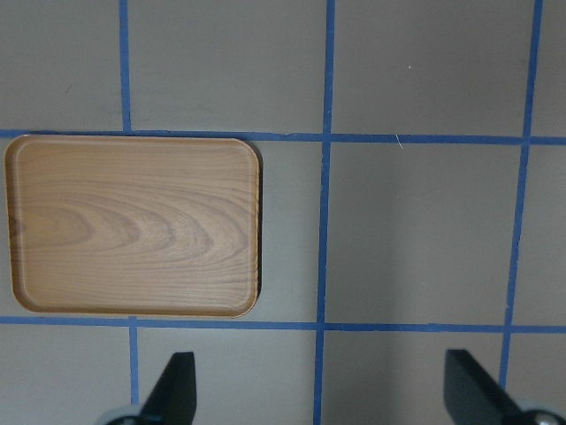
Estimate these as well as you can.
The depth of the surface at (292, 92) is 19.4 inches.
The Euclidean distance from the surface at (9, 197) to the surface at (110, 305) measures 7.1 inches.
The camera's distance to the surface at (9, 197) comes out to 20.0 inches.
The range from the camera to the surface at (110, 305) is 20.8 inches.
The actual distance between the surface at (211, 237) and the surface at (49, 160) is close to 8.7 inches.
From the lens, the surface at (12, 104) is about 19.5 inches away.
